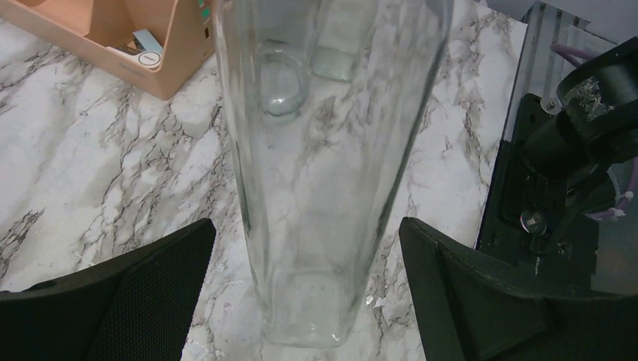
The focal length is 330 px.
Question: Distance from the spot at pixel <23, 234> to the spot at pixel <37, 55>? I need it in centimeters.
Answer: 20.1

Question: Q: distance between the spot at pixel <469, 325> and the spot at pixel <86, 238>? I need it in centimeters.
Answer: 30.9

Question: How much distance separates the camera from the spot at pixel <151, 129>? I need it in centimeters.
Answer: 32.9

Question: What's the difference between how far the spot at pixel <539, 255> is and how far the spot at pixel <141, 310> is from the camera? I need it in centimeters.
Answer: 24.8

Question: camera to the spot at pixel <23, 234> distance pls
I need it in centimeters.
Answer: 27.1

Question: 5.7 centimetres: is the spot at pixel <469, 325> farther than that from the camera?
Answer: yep

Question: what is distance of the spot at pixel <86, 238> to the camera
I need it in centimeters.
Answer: 27.7

